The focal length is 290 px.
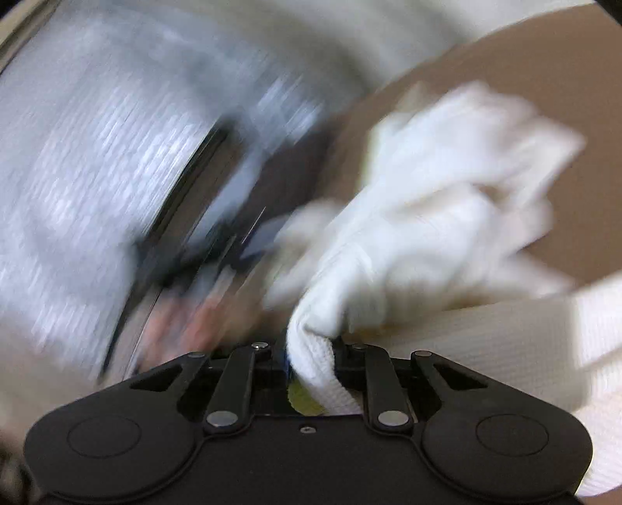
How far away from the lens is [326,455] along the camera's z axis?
1.88 inches

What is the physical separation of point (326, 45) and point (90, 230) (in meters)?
1.27

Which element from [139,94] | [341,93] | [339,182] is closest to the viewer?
[339,182]

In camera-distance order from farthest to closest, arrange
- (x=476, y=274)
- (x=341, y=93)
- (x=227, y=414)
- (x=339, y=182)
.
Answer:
1. (x=341, y=93)
2. (x=339, y=182)
3. (x=476, y=274)
4. (x=227, y=414)

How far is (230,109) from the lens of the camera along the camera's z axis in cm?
104.8

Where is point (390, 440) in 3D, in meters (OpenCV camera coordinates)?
(0.018, 0.035, 0.051)

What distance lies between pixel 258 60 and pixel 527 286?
4.289 ft

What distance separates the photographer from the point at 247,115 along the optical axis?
1119 mm

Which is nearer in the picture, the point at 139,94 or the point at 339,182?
the point at 339,182

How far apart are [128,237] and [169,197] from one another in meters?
0.24

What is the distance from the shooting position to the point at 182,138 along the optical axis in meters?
0.94

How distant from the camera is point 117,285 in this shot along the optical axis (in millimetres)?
1047

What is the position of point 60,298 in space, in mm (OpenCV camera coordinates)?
(-1115, 130, 977)

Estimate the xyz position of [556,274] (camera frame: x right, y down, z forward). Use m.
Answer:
(0.142, 0.002, 0.119)

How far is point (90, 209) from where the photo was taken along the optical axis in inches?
35.78

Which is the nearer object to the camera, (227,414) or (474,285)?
(227,414)

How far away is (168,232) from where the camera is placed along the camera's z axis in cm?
108.7

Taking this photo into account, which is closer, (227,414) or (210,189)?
(227,414)

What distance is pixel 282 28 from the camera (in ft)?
3.11

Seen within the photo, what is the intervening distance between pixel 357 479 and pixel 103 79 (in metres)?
1.41

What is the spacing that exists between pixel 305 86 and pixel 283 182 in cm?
85.7

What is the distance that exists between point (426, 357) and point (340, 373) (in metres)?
0.03

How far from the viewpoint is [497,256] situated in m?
0.14
